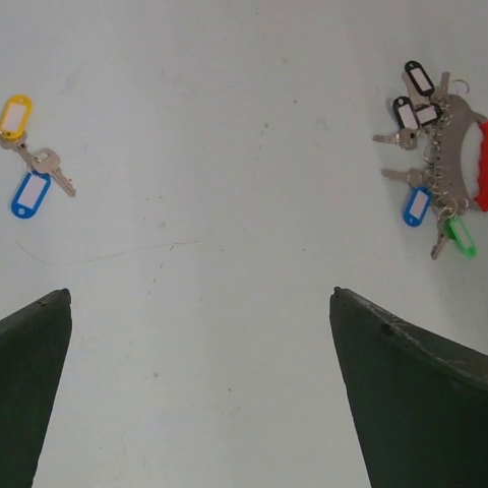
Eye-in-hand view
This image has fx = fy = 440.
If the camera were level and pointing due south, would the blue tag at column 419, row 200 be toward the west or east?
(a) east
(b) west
(b)
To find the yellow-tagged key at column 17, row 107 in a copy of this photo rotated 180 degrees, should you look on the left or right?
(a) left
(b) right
(b)
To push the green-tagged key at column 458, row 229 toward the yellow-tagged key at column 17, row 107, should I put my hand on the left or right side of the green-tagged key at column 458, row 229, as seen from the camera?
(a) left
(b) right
(b)
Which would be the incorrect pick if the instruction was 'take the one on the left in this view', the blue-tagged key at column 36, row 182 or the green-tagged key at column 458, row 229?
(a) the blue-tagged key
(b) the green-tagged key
(b)
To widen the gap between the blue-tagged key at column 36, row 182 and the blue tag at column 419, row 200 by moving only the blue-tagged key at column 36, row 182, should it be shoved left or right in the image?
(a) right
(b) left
(b)
